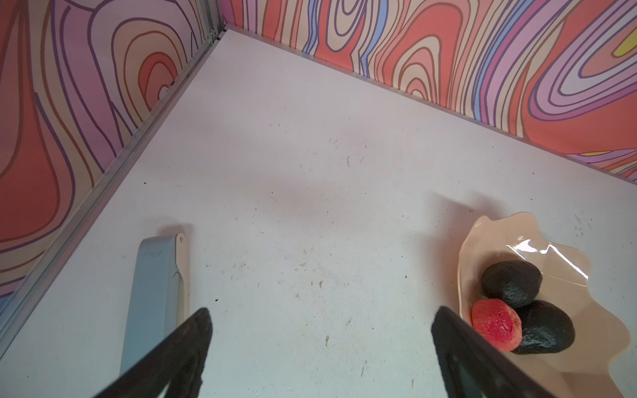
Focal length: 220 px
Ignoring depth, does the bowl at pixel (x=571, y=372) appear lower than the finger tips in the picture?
yes
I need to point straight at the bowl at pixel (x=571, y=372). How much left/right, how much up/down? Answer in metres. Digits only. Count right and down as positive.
0.347, 0.252
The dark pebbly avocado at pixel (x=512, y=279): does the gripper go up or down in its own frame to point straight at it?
down
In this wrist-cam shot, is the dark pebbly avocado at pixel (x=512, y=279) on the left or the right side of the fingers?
right
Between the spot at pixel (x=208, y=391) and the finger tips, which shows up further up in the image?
the finger tips
